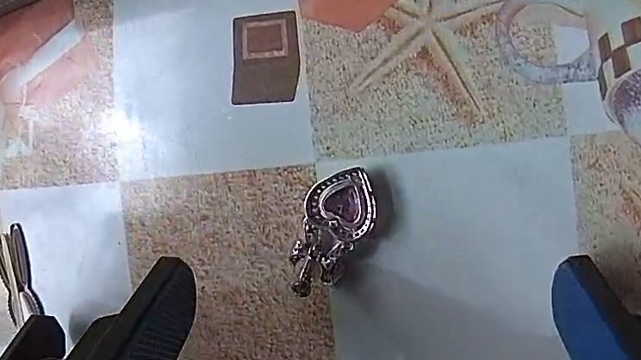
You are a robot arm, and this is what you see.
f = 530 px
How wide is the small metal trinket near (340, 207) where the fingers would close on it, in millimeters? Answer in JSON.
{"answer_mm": 15}
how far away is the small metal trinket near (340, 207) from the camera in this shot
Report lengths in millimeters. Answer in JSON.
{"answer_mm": 133}
